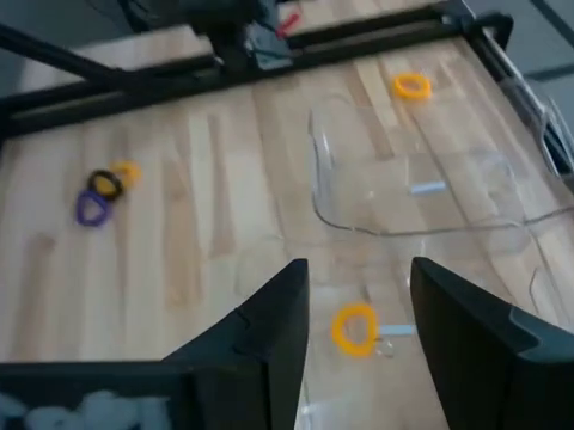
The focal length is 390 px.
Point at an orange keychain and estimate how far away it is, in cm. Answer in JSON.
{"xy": [360, 350], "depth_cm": 38.6}
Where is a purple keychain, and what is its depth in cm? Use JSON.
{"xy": [89, 197], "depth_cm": 50.6}
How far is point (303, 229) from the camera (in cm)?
46.4
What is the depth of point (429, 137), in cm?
52.2
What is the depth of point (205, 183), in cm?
50.9
